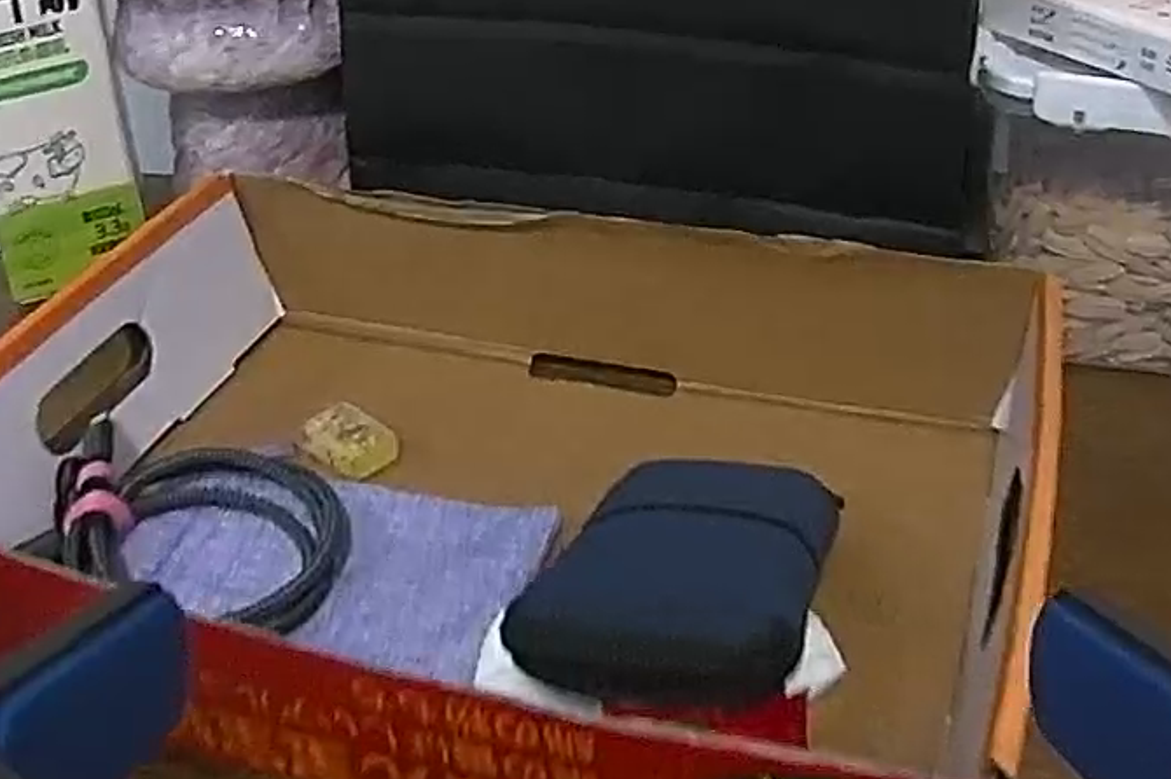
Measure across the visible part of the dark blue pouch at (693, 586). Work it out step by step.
Real size ≈ 7.0 cm
Edge pixels: (541, 568), (813, 601)
Size in the image = √((813 - 541)² + (601 - 568)²) = 274 px
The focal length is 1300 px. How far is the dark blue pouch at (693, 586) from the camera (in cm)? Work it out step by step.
Depth = focal length × real size / size in the image = 1300 × 7.0 / 274 = 33.2 cm
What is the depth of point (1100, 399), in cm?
48.1
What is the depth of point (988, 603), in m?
0.36
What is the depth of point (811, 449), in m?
0.46
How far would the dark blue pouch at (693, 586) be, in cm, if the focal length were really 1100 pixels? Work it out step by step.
Depth = focal length × real size / size in the image = 1100 × 7.0 / 274 = 28.1 cm
